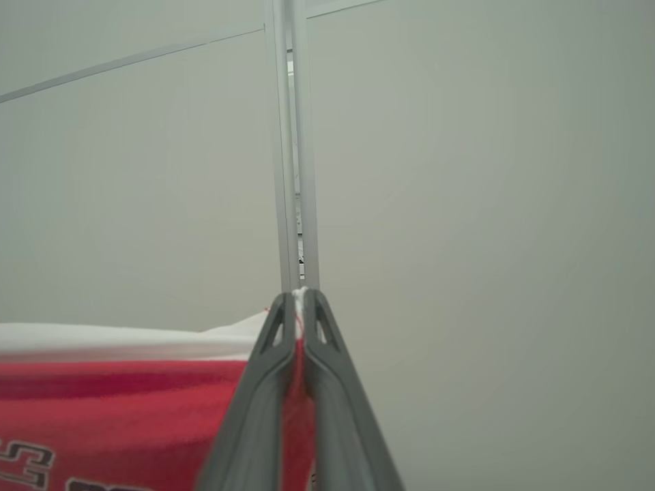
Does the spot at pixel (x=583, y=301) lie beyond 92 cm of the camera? No.
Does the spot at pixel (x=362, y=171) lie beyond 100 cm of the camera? No.
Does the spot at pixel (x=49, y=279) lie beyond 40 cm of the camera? Yes.
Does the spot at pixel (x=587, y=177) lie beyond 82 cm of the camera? No.
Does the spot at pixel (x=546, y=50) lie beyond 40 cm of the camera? Yes.
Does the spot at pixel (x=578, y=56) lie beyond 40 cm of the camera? Yes.
